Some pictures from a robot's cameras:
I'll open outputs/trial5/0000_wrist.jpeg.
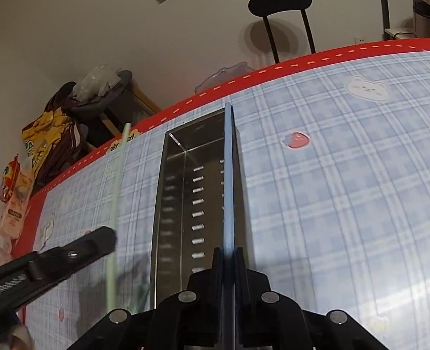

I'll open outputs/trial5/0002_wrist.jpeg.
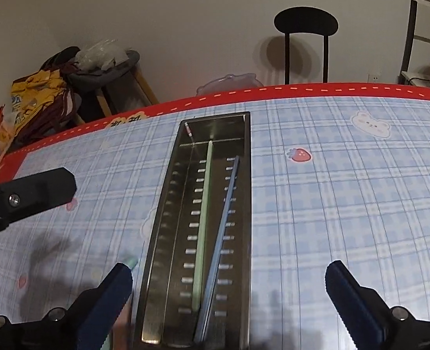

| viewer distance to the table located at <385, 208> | 8.7 inches |
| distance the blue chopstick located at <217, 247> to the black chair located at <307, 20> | 35.2 inches |
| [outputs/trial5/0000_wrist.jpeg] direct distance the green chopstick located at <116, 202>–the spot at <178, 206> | 5.6 inches |
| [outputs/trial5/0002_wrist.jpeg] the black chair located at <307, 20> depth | 28.7 inches |
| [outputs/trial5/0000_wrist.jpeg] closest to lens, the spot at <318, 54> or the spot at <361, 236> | the spot at <361, 236> |
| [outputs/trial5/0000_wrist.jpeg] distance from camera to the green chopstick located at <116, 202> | 13.3 inches |
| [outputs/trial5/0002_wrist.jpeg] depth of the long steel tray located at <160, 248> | 8.9 inches |
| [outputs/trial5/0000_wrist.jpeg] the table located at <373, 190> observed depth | 6.8 inches |
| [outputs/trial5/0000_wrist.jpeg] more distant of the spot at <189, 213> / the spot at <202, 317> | the spot at <189, 213> |
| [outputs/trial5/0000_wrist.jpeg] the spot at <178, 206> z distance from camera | 10.3 inches |
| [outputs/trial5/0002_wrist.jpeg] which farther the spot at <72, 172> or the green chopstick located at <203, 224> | the spot at <72, 172> |
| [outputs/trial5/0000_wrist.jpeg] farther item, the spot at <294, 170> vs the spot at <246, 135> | the spot at <246, 135> |
